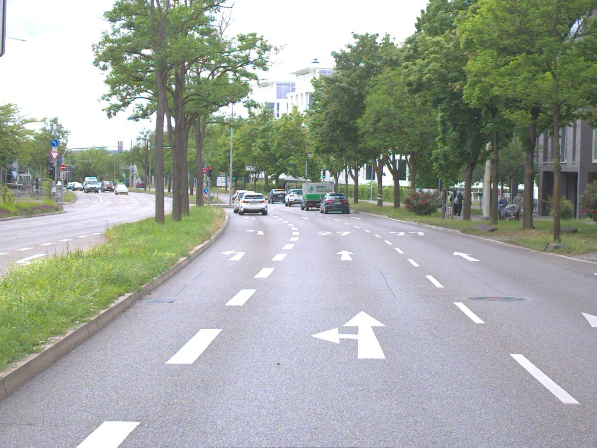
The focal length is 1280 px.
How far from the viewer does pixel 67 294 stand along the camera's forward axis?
1499cm

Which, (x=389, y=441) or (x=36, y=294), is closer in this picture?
(x=389, y=441)

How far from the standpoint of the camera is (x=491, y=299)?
1925cm

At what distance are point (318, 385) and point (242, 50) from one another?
4171cm

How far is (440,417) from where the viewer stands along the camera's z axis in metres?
8.96

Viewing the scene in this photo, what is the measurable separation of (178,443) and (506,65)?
3708 cm

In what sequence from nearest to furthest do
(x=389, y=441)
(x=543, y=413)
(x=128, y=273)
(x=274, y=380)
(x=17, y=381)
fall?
1. (x=389, y=441)
2. (x=543, y=413)
3. (x=17, y=381)
4. (x=274, y=380)
5. (x=128, y=273)

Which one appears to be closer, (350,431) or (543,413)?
(350,431)

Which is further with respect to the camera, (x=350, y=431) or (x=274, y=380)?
(x=274, y=380)

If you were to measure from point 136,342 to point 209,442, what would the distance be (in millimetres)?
5616

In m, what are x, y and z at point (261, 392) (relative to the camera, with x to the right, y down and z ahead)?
(-0.29, 1.32, 10.12)

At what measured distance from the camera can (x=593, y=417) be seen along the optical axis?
8991 mm

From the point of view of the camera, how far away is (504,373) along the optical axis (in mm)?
11152

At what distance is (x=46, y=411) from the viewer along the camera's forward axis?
30.3 feet

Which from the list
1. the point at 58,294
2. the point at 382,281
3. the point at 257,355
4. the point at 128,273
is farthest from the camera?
the point at 382,281

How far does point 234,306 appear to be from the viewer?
1765cm

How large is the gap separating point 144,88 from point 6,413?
5272cm

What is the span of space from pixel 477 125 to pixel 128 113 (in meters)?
17.2

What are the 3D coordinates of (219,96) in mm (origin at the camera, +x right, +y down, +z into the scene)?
(-3287, -5241, 53137)

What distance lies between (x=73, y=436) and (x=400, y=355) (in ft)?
16.2

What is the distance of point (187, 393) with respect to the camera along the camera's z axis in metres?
10.1

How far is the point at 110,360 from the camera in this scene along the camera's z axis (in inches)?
478

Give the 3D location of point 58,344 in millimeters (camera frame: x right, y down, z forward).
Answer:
(-2244, 1118, 11940)
